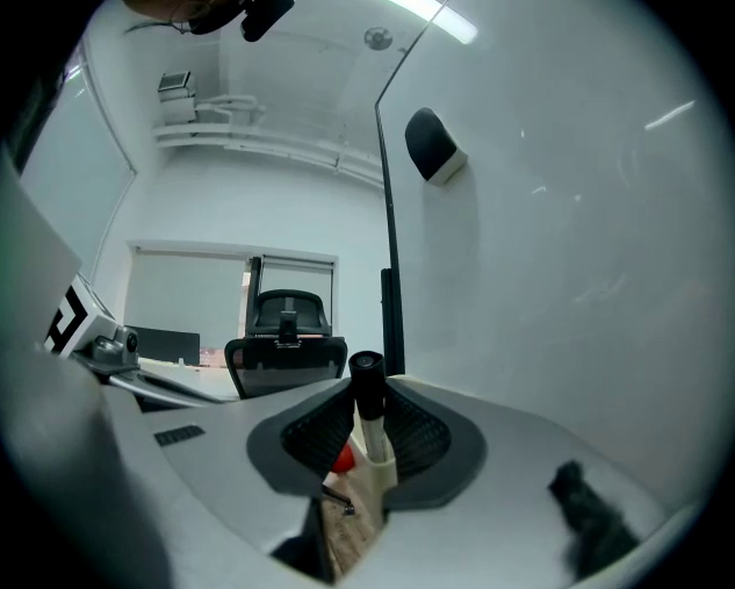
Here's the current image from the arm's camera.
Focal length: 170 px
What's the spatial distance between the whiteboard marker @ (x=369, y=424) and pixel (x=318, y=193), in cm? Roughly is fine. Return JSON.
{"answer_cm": 213}
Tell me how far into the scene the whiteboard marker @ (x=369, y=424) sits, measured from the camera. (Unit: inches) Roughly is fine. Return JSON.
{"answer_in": 4}
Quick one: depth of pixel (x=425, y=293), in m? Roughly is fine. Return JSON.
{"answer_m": 0.21}
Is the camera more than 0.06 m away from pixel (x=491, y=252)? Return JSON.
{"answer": true}
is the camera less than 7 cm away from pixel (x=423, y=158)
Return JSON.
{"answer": false}
